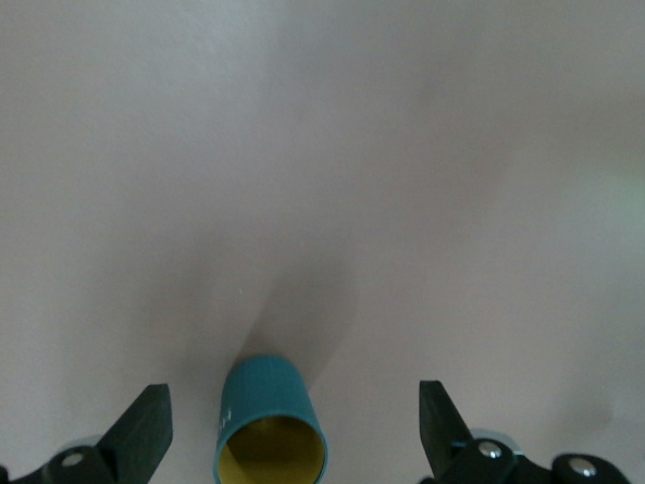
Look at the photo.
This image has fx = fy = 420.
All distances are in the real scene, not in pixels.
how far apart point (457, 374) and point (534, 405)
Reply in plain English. Straight-line distance, point (457, 374) to point (534, 405): 0.104 m.
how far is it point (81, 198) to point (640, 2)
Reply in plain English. The real-world distance between point (81, 198) and point (640, 2) is approximately 0.527 m.
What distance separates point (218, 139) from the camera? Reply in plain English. The camera sees point (218, 139) at a depth of 0.337 m.
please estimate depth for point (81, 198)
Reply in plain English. In camera coordinates, point (81, 198) has a depth of 0.324 m.
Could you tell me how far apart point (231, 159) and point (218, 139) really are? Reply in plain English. The direct distance between point (231, 159) and point (218, 139) works out to 0.018 m.
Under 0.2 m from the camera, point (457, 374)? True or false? False.
